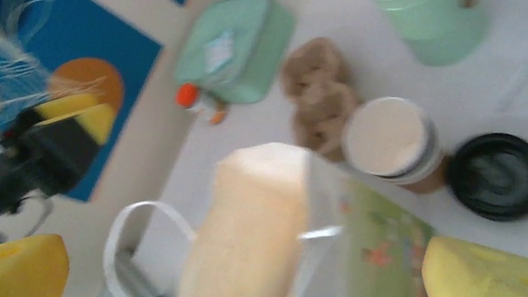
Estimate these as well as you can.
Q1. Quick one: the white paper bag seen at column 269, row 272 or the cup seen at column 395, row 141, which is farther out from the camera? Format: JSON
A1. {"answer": "cup"}

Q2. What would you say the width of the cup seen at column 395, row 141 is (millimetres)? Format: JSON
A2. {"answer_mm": 101}

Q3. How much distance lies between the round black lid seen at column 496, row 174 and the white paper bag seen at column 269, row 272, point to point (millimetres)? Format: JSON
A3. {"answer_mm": 271}

